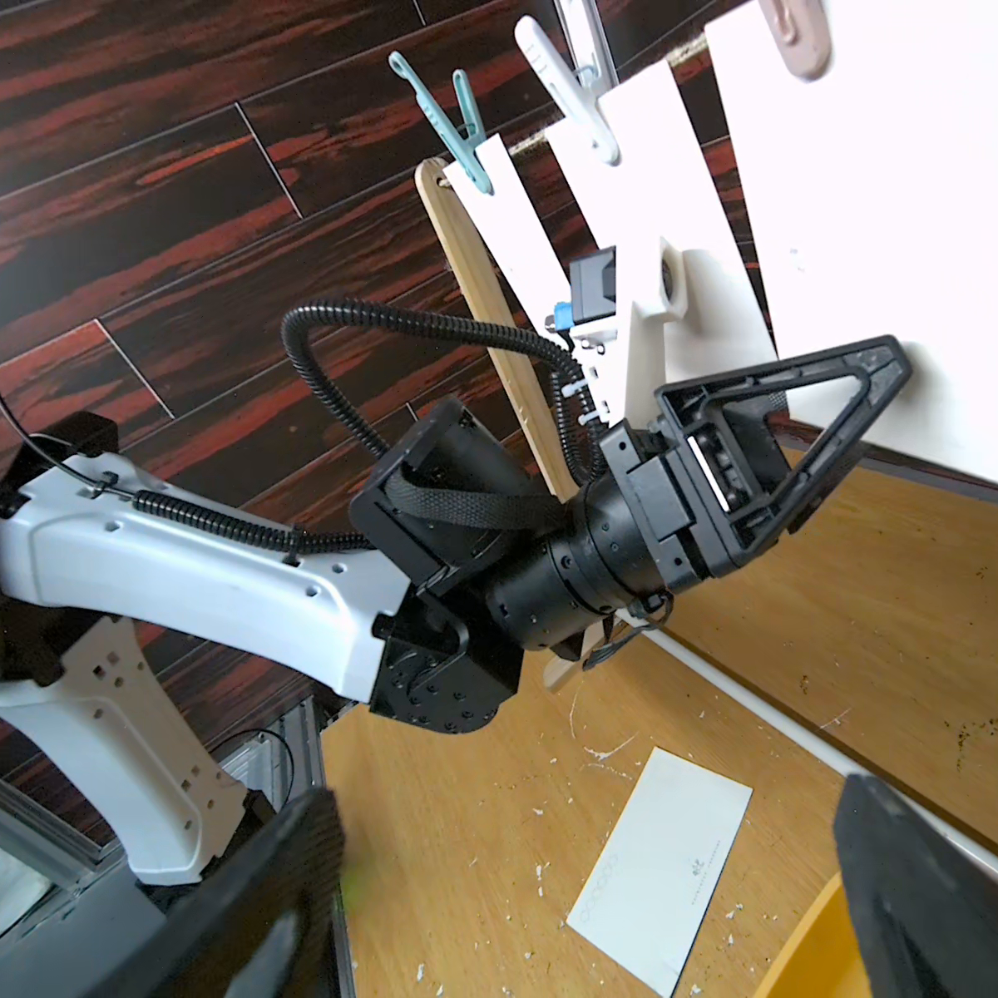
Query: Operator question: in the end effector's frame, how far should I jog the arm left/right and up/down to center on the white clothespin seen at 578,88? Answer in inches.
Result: left by 0.1 inches; up by 5.0 inches
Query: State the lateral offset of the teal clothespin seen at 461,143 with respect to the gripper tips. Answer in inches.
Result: left by 3.0 inches
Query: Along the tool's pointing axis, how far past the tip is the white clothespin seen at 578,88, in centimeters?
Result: about 23.6 centimeters
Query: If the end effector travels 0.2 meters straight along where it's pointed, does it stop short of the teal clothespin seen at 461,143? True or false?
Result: true
